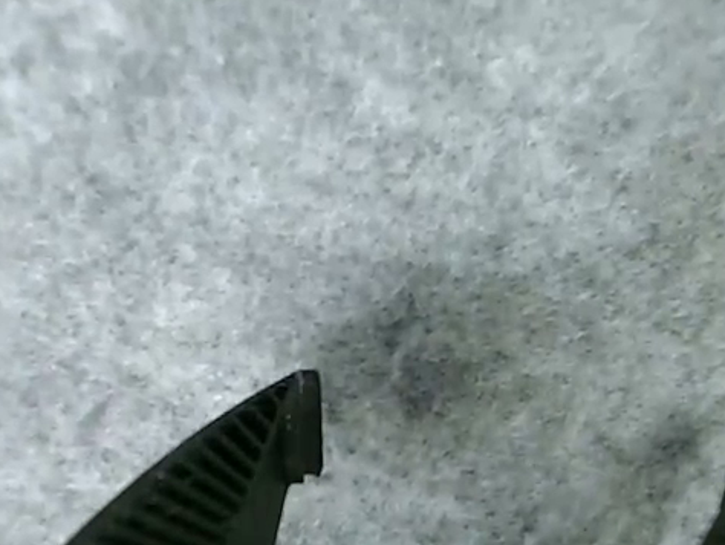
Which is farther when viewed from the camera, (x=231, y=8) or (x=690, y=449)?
(x=690, y=449)

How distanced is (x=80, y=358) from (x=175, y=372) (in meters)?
0.018

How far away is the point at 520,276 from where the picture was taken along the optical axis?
134 millimetres

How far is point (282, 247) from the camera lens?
0.127 m

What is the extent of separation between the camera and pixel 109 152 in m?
0.118

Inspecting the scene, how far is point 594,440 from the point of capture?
0.488 feet

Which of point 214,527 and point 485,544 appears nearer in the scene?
point 214,527

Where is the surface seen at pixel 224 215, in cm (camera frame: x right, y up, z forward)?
(-2.5, 1.0, 12.4)

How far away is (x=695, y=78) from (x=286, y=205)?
7.4cm

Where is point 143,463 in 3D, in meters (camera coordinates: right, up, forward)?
(-0.046, -0.040, 0.144)

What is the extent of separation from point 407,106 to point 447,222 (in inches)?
0.88

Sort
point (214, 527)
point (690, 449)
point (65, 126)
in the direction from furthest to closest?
point (690, 449), point (65, 126), point (214, 527)

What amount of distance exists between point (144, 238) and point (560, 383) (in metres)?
0.087

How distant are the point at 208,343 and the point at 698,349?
9.7cm

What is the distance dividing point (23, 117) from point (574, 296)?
10.4cm

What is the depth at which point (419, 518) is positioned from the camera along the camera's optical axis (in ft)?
0.511

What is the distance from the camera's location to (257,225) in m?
0.125

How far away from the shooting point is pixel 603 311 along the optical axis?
0.138 meters

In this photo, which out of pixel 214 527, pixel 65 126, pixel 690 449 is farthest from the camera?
pixel 690 449

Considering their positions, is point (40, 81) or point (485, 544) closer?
point (40, 81)

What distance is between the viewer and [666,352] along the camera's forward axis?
5.59 inches

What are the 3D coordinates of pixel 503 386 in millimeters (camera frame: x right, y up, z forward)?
(29, -23, 143)

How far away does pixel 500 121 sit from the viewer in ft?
0.399
